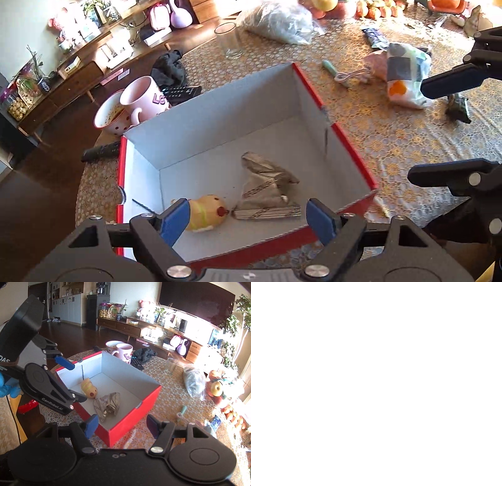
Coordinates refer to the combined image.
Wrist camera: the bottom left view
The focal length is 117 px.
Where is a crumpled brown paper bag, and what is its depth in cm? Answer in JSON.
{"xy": [108, 404], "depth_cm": 34.0}
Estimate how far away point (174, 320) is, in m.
1.552
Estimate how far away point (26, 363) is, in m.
0.104
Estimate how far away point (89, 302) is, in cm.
208.3
